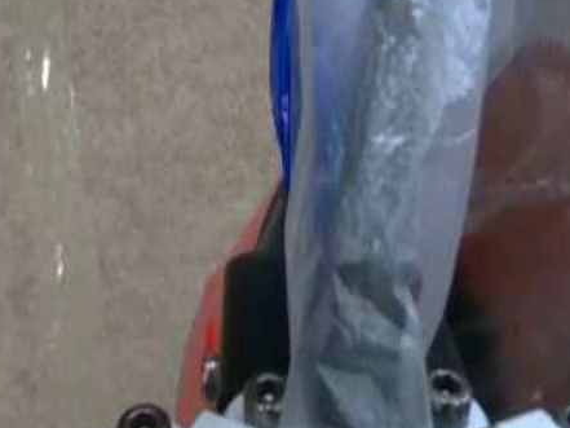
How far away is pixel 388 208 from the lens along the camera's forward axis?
0.311 feet

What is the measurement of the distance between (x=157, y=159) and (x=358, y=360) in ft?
1.31

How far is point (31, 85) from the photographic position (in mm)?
476

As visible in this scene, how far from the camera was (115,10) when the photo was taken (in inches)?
20.28

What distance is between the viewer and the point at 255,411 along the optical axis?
10.1 cm

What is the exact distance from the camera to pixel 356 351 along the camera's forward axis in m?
0.09

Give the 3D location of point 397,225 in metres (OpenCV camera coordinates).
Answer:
(0.017, 0.001, 0.094)

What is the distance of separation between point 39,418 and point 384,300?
1.167 feet

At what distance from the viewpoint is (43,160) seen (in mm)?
456

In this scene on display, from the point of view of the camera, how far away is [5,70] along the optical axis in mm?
478

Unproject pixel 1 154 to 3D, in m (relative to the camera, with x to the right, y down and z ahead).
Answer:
(-0.206, -0.032, 0.452)

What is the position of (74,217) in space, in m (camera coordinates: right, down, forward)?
(-0.150, 0.002, 0.445)

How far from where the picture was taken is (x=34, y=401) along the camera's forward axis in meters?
0.39

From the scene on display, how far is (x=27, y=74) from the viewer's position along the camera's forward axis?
1.573ft
